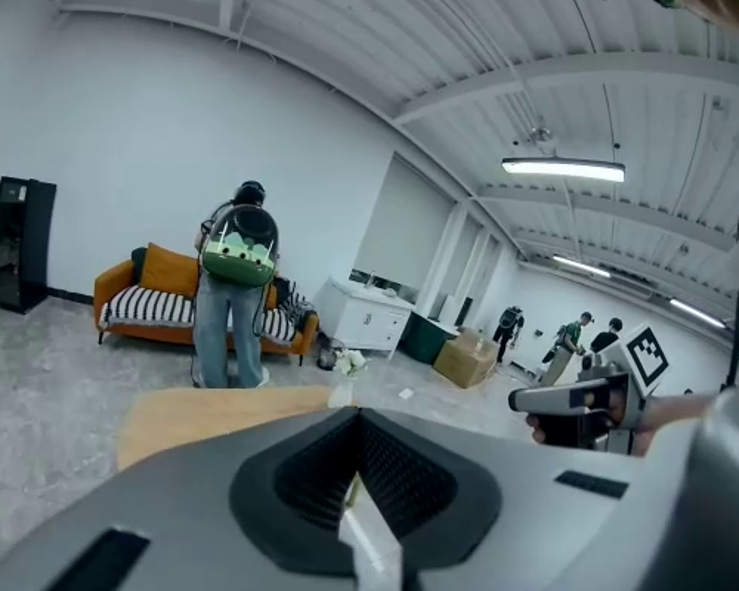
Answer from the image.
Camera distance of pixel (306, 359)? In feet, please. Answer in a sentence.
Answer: Pixel (306, 359) sits about 7.0 feet away.
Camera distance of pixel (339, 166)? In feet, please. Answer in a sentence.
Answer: Pixel (339, 166) sits about 7.3 feet away.
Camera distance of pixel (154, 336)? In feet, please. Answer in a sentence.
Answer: Pixel (154, 336) sits about 3.7 feet away.
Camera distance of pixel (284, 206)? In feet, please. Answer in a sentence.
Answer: Pixel (284, 206) sits about 6.7 feet away.
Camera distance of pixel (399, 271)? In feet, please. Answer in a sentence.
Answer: Pixel (399, 271) sits about 10.9 feet away.
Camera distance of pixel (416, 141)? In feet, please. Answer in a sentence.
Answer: Pixel (416, 141) sits about 8.0 feet away.
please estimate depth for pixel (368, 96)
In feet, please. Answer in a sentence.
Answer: It's 6.2 feet away.
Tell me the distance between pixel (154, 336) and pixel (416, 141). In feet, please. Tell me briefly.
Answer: About 10.7 feet, straight-line.
